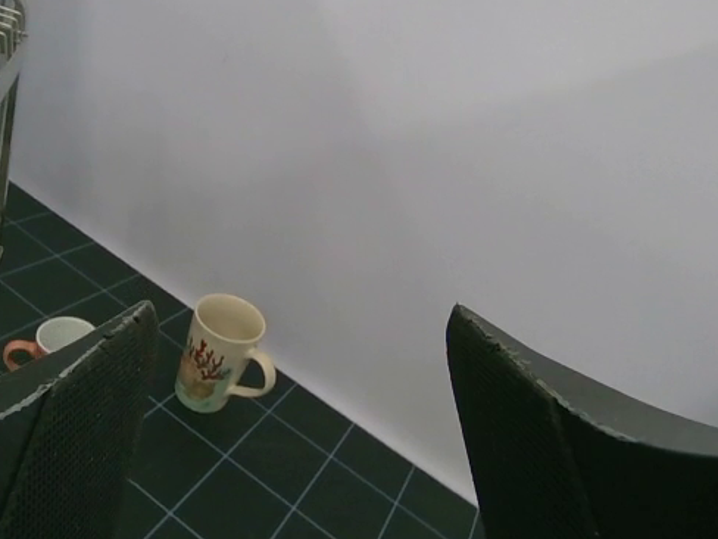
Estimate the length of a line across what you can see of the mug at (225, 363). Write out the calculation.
Real size ≈ 14.5 cm
Edge pixels: (225, 295), (225, 404)
Size in the image = 404 - 295 = 109 px
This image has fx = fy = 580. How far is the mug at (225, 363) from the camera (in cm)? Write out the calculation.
Depth = focal length · real size / size in the image = 580 · 14.5 / 109 = 77.2 cm
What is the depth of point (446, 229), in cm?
73.9
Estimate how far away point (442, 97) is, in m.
0.70
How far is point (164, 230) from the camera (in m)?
0.94
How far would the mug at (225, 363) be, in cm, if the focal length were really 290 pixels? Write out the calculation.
Depth = focal length · real size / size in the image = 290 · 14.5 / 109 = 38.6 cm
